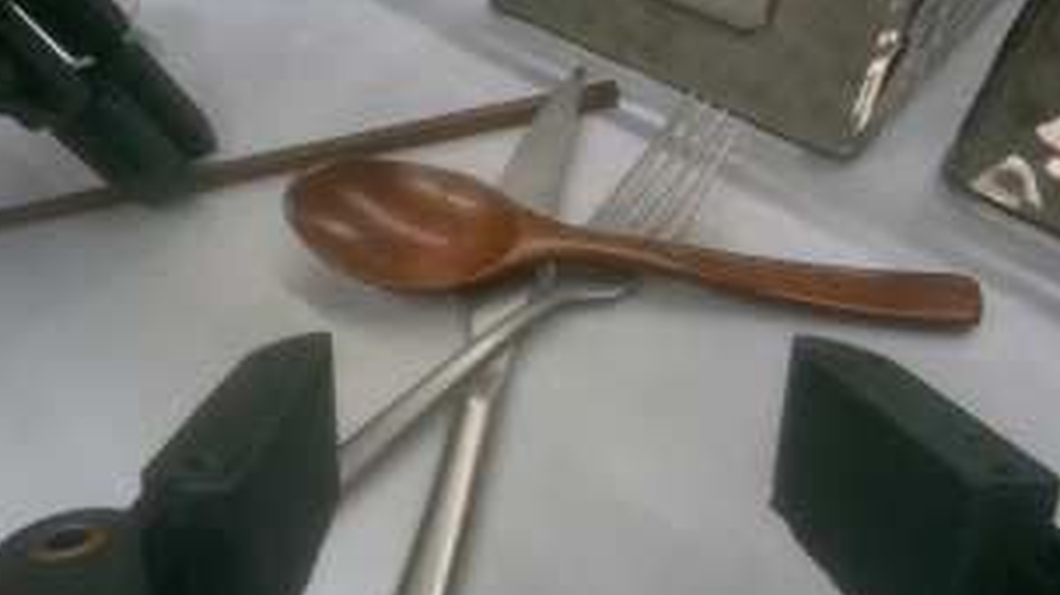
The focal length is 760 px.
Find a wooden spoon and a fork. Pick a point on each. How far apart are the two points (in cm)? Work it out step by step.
Wooden spoon: pixel (404, 222), depth ≈ 20.8 cm
Fork: pixel (655, 197), depth ≈ 22.8 cm
Offset across the image ≈ 7.4 cm
Depth offset = 22.8 − 20.8 = 2.0 cm
Straight-line distance = √(offset across the image² + depth offset²) = √(7.4² + 2.0²) = 7.7 cm
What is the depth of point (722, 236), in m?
0.22
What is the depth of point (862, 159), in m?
0.23
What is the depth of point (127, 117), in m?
0.22
